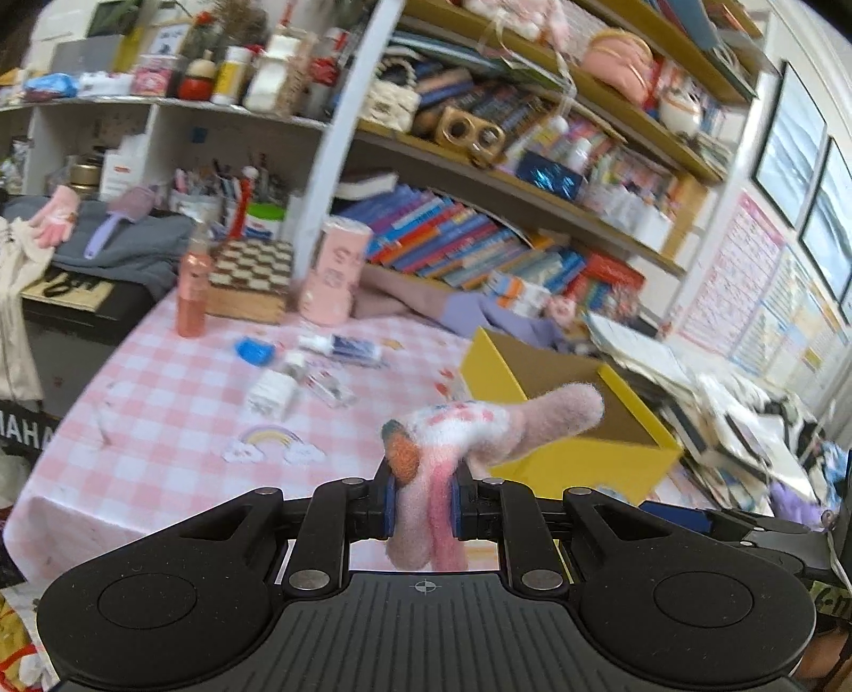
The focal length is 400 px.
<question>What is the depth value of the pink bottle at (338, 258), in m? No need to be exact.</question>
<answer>0.58</answer>
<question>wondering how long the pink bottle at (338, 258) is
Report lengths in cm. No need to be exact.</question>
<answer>18</answer>
